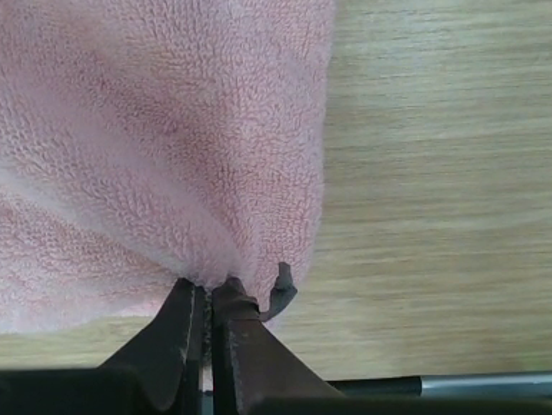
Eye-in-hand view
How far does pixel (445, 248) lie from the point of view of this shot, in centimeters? 20.1
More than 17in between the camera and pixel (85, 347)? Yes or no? no
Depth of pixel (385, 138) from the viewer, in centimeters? 18.1
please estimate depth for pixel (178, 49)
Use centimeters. 15.0
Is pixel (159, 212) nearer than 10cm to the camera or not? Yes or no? no
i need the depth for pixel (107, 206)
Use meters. 0.147
